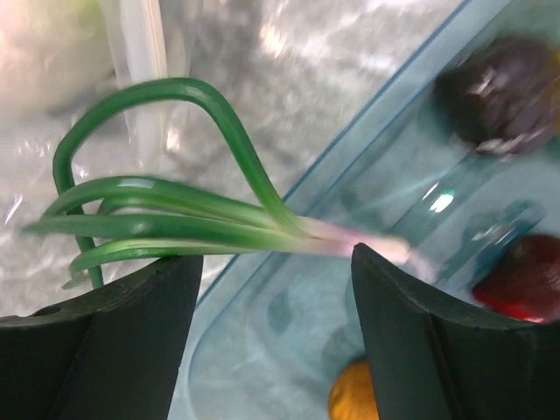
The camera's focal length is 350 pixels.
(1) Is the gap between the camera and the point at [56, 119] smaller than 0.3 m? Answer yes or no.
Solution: Yes.
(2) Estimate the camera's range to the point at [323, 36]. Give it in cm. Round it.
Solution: 19 cm.
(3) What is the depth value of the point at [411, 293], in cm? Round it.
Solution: 9 cm.
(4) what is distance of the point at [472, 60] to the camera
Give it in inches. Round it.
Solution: 6 in.
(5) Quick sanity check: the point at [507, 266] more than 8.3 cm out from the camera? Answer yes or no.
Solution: Yes.
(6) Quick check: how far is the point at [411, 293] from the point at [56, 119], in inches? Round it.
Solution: 9 in.
